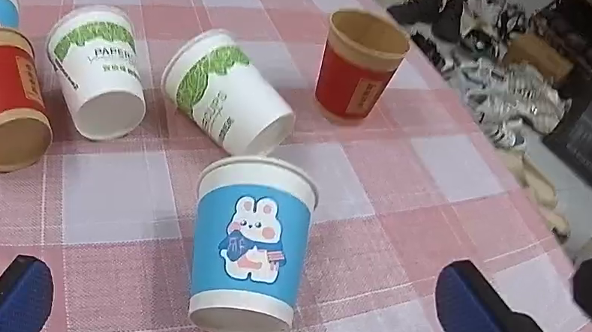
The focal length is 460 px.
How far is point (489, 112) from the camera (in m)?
1.13
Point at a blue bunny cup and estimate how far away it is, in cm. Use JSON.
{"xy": [256, 206], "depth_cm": 23.6}
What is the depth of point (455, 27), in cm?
167.4
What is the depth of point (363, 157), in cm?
38.0
